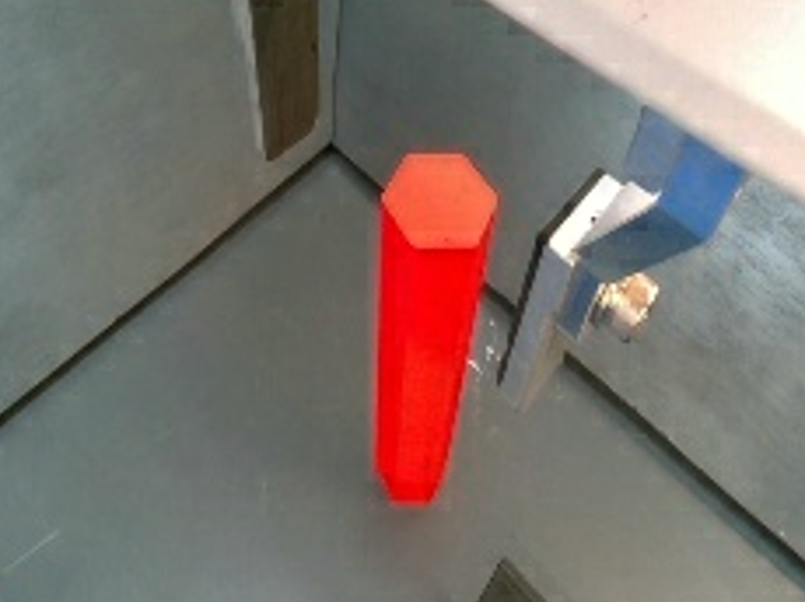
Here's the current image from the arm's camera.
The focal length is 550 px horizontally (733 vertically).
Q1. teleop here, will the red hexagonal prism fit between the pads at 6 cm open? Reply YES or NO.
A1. YES

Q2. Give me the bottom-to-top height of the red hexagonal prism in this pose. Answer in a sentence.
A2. It's 15.1 cm tall.

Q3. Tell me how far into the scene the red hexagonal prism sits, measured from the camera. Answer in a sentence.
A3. I'd estimate 19.1 cm.

